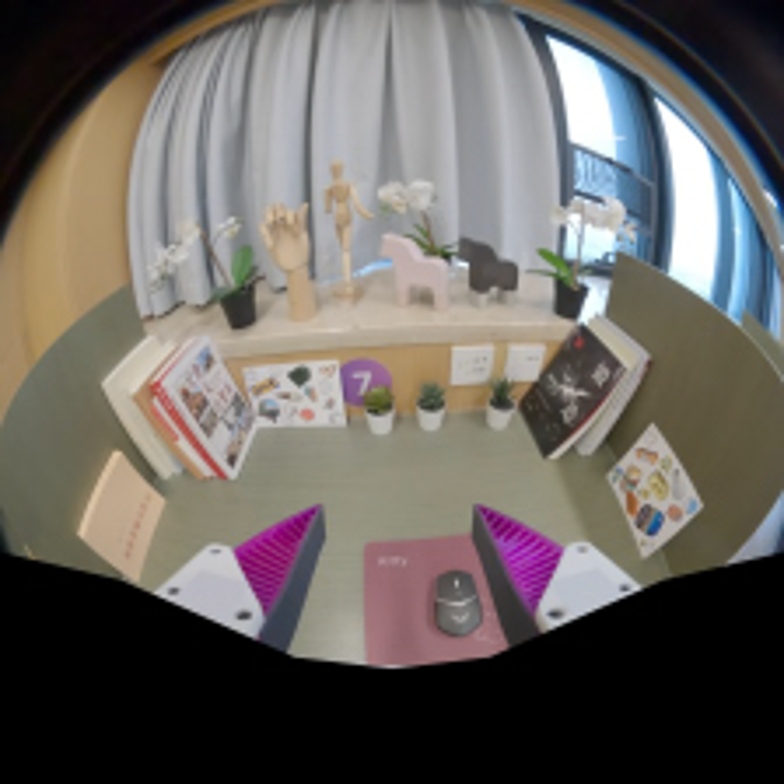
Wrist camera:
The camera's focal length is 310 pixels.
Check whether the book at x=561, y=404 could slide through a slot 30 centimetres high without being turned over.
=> Yes
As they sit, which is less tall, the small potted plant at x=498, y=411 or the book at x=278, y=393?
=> The small potted plant
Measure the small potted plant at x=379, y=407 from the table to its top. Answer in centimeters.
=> Approx. 9.2 centimetres
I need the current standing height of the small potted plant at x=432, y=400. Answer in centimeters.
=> Approx. 9.2 centimetres
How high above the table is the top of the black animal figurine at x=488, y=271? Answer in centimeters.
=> Approx. 35.1 centimetres
